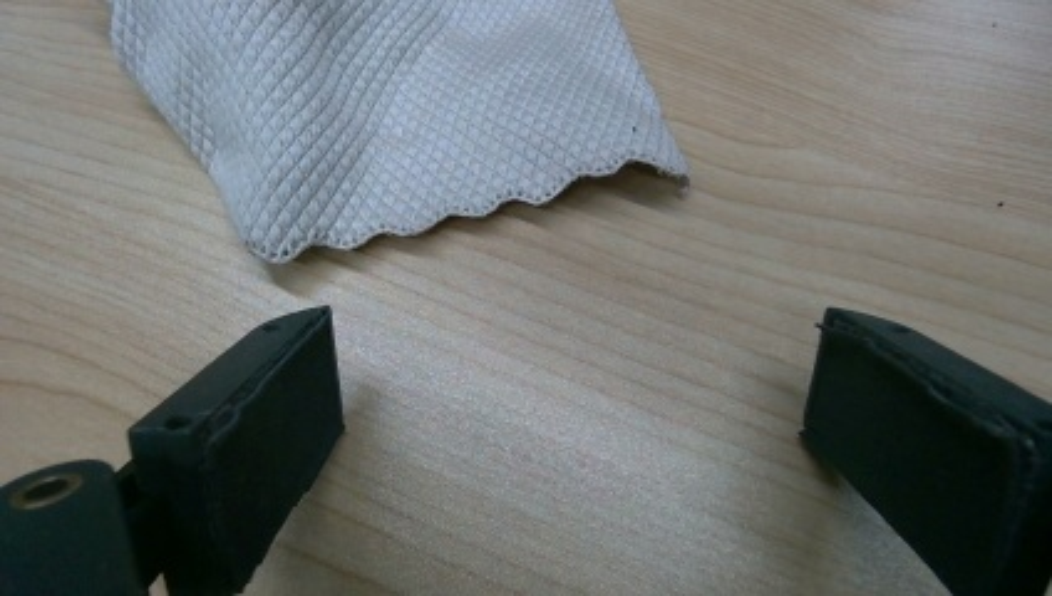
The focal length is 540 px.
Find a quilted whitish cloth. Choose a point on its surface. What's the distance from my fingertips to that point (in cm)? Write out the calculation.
Where the fingertips would meet: at (567, 329), depth: about 11.2 cm
Quilted whitish cloth: at (373, 117), depth: about 13.2 cm
Ahead = object depth - fingertip depth = 13.2 - 11.2 = 2.0 cm
Right of the fingertips: about -4.6 cm
Down from the fingertips: about -5.0 cm
Distance = sqrt(ahead^2 + right^2 + down^2) = sqrt(2.0^2 + (-4.6)^2 + (-5.0)^2) = 7.1 cm
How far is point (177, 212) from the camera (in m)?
0.121
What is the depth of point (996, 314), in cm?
10.5
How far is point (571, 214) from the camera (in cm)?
11.8
